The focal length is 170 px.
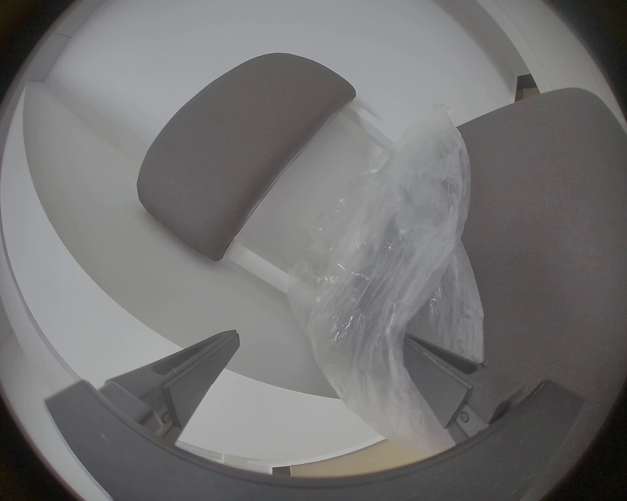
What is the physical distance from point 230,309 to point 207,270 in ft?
0.20

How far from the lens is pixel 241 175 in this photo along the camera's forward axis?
18.9 centimetres

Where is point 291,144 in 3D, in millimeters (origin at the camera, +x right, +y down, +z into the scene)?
(-30, -145, 207)

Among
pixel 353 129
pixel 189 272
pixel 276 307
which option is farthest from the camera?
pixel 353 129

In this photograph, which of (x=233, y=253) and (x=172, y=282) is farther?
(x=233, y=253)

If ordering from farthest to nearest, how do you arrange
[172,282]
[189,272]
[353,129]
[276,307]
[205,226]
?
[353,129]
[276,307]
[205,226]
[189,272]
[172,282]

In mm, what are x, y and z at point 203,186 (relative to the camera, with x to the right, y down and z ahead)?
(-132, -78, 175)

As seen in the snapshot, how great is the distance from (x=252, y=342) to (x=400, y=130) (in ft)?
1.61

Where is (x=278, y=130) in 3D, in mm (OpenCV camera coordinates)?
(-47, -162, 196)

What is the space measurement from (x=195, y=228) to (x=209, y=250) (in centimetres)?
3.3

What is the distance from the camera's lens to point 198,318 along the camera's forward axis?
0.406 feet

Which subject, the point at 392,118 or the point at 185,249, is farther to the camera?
the point at 392,118

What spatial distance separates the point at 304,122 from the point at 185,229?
0.704ft

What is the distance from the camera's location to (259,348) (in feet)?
0.46

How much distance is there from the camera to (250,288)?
0.680ft

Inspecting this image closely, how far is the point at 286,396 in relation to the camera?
0.417 ft

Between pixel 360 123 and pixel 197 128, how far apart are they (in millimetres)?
292

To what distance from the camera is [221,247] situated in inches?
7.76

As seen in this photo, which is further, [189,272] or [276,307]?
[276,307]

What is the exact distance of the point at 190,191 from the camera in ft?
0.56

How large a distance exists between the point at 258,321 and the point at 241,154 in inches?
7.90

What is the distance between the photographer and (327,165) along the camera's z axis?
0.32m

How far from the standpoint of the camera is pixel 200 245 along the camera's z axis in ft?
0.60
